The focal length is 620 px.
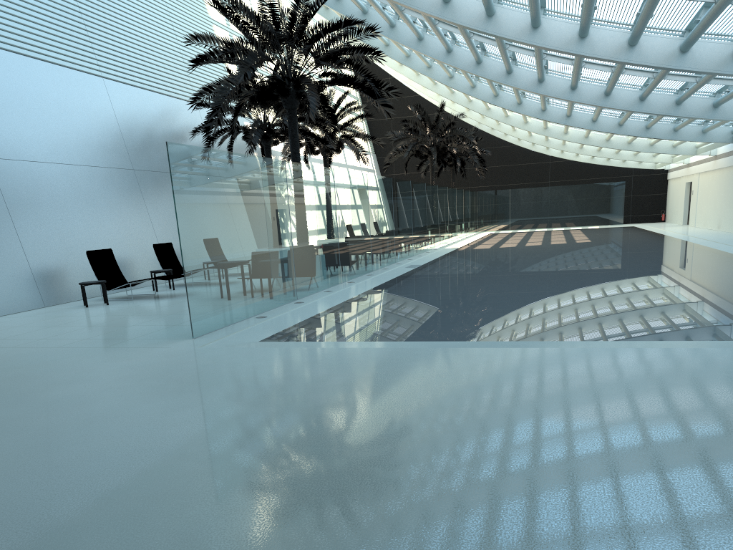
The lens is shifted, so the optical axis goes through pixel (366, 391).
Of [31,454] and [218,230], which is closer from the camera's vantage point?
[31,454]

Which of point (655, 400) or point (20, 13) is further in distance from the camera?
point (20, 13)

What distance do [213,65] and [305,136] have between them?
6403 mm

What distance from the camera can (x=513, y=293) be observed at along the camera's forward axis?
12.0 m

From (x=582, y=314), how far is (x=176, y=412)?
20.8 ft

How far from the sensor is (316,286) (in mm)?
13535

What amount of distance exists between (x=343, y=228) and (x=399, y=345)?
323 inches

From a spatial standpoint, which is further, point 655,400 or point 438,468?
point 655,400

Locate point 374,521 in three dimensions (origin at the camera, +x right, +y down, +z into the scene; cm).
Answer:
(4, 69, 330)

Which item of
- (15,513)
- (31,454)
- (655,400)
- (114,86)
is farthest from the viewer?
(114,86)

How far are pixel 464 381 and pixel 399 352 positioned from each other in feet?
4.99

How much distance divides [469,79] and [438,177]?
1994 cm

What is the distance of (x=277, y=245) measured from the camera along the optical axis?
11.6 m

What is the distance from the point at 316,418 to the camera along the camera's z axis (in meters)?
5.06

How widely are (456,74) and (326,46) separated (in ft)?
39.5

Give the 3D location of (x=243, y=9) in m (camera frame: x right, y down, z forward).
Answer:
(-2.63, -8.16, 13.35)

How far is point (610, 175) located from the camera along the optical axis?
4041 cm

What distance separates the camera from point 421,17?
15.9m

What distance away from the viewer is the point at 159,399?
5.91 m

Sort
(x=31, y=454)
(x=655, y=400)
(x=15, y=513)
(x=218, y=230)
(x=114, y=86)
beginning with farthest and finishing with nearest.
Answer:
(x=114, y=86) → (x=218, y=230) → (x=655, y=400) → (x=31, y=454) → (x=15, y=513)

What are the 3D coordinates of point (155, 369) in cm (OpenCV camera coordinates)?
(-241, -24, 714)

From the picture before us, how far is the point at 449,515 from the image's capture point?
3310mm

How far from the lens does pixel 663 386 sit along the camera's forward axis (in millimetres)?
5348
